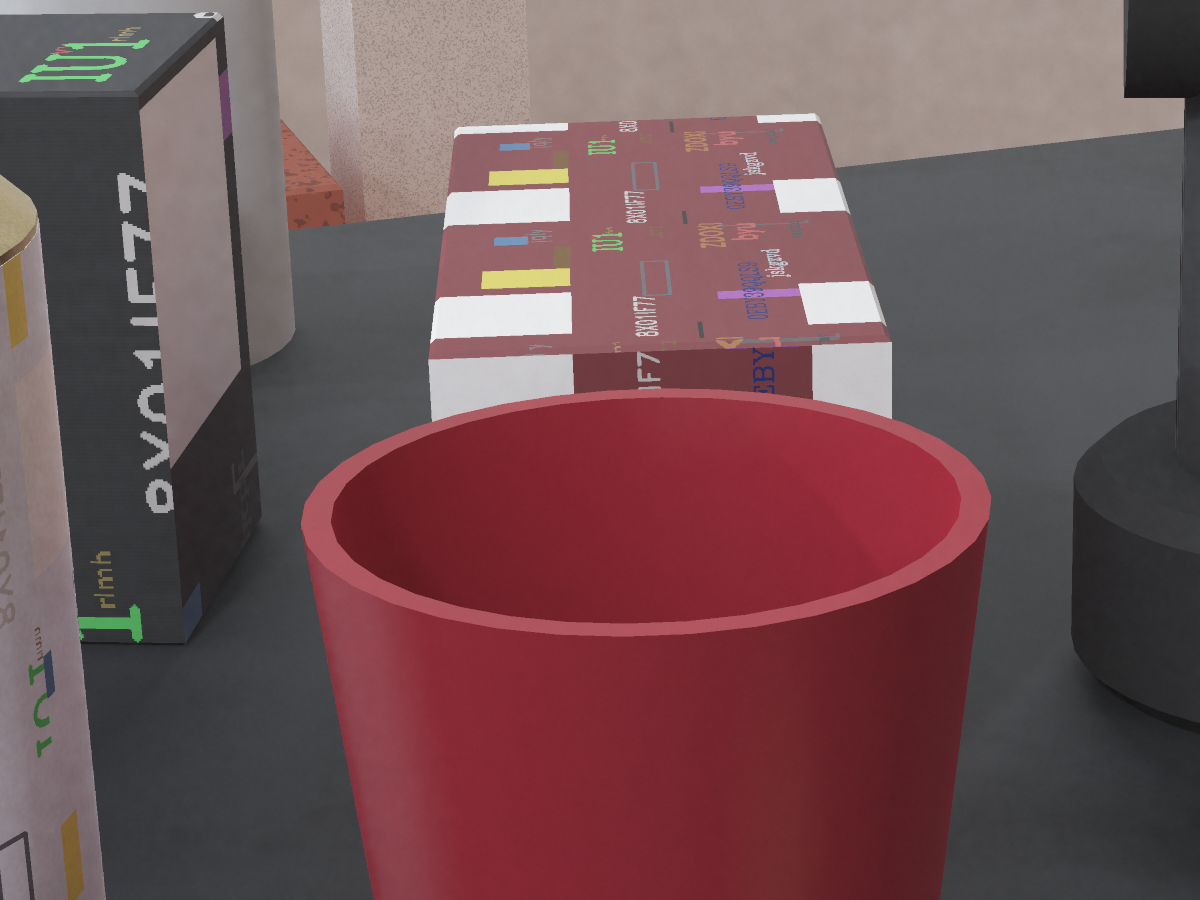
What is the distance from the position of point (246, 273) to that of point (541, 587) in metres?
0.32

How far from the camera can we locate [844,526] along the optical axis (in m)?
0.35

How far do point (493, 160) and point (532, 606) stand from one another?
0.19m

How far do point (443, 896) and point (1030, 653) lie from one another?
21.8 cm

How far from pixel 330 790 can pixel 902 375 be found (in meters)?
0.21

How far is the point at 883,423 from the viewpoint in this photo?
34.4 cm

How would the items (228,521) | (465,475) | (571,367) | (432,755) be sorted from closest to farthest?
(432,755), (465,475), (571,367), (228,521)

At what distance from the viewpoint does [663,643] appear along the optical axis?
293mm

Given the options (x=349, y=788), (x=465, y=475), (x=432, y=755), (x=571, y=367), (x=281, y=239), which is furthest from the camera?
(x=281, y=239)

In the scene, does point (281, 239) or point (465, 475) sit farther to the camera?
point (281, 239)

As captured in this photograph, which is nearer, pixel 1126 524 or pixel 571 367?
pixel 571 367

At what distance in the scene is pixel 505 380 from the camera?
0.44 m

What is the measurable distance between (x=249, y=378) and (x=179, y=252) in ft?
0.18

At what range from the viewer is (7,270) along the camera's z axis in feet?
1.08

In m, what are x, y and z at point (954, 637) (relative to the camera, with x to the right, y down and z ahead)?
(0.035, 0.018, 0.313)

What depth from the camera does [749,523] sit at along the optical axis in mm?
356

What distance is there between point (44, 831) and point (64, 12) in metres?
0.31

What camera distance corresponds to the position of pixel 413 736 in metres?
0.31

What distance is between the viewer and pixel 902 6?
378.0 centimetres

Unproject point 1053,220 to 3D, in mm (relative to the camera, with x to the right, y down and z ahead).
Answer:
(106, -54, 750)

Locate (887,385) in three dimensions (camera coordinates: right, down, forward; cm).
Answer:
(4.0, -0.9, 44.2)

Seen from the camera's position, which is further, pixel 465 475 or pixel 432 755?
pixel 465 475

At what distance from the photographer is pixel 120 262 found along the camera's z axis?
0.51 m
